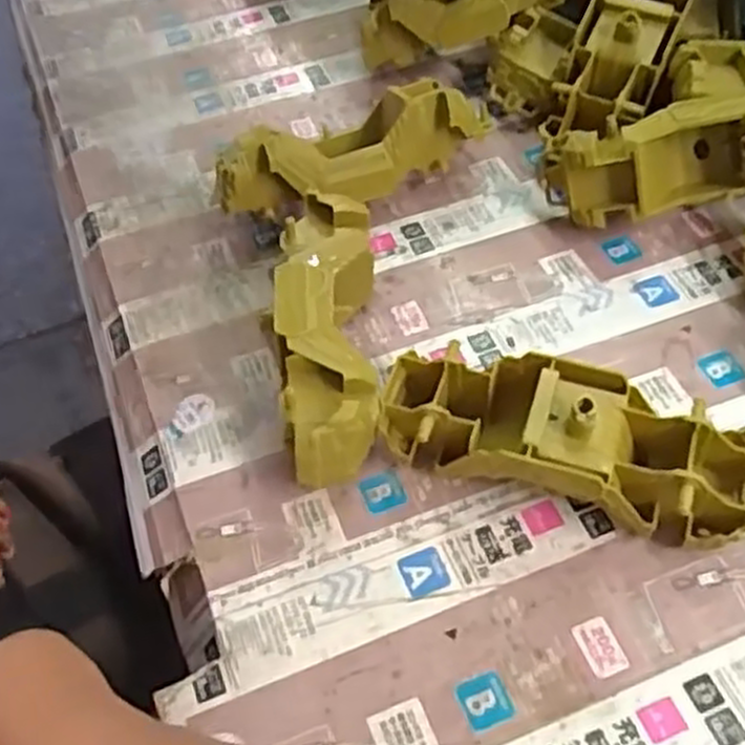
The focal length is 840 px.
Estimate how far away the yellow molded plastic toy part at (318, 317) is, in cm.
43.0
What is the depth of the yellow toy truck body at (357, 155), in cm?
51.8
